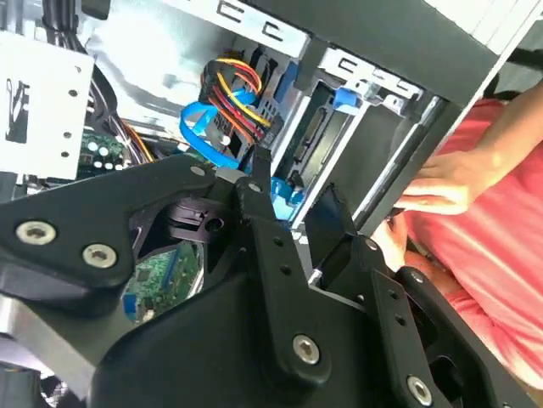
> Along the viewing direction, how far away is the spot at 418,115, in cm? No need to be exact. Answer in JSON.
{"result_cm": 22}
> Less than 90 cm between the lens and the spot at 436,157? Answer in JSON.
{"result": true}
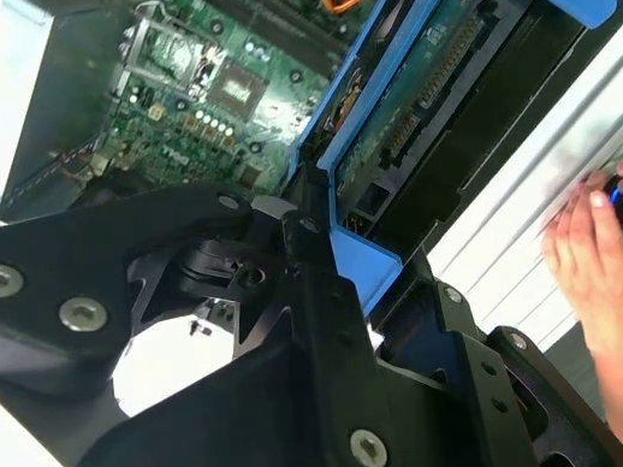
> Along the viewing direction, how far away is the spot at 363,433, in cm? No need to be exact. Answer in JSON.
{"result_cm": 6}
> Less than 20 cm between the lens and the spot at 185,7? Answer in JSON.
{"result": false}
